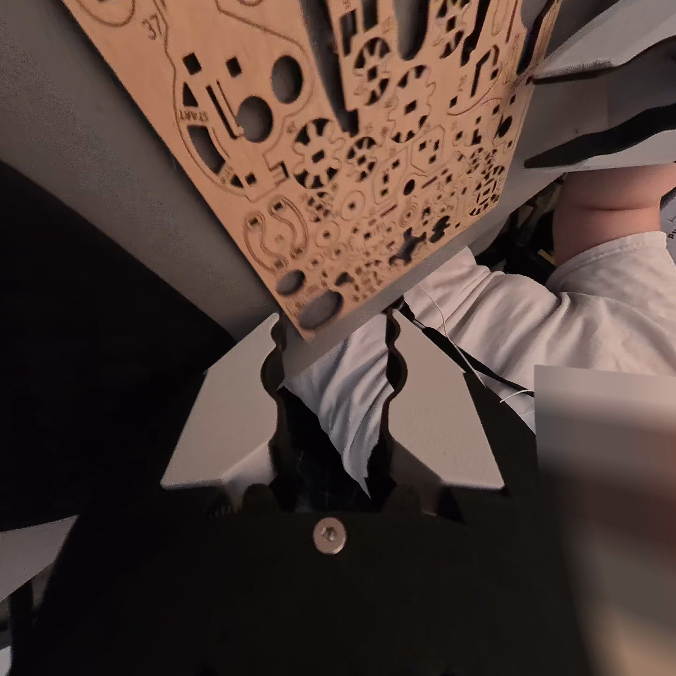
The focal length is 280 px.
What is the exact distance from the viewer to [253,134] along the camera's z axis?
0.088m

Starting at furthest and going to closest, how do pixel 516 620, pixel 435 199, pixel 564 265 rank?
pixel 564 265
pixel 435 199
pixel 516 620

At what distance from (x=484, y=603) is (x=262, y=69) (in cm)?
12.4

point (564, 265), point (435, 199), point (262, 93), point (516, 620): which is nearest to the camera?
point (516, 620)

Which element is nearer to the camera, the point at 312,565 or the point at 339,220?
the point at 312,565

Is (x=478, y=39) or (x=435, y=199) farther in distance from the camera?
(x=435, y=199)

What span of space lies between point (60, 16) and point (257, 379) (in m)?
0.088

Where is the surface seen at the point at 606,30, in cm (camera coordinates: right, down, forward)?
(10.1, -11.5, 10.6)

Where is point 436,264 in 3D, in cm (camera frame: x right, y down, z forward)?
(7.8, -5.8, 22.4)

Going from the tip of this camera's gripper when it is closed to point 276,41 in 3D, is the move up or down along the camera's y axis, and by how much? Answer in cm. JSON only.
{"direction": "up", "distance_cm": 6.3}

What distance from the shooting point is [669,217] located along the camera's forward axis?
512mm

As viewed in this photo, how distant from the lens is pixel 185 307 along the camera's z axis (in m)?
0.109

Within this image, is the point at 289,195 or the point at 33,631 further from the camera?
the point at 289,195

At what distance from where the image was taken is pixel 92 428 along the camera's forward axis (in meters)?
0.108

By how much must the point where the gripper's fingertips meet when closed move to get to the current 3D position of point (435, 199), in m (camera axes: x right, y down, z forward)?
(0.055, -0.064, 0.007)

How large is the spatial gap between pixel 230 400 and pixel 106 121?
76 mm

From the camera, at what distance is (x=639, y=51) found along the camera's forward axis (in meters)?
0.106

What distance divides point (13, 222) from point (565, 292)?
47.0cm

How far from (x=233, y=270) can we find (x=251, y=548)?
10.0 cm

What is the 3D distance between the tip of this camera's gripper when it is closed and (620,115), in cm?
18.6

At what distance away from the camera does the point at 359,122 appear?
0.102 metres

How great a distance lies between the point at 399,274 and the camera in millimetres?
194

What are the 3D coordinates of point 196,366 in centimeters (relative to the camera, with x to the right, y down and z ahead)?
(-6.0, 1.2, 12.0)

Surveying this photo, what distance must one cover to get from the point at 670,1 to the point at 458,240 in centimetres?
13.0

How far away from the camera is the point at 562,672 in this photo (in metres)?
0.037

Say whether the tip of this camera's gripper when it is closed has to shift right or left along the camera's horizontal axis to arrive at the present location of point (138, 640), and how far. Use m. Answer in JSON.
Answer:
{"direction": "left", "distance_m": 0.027}

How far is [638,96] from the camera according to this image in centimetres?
14.9
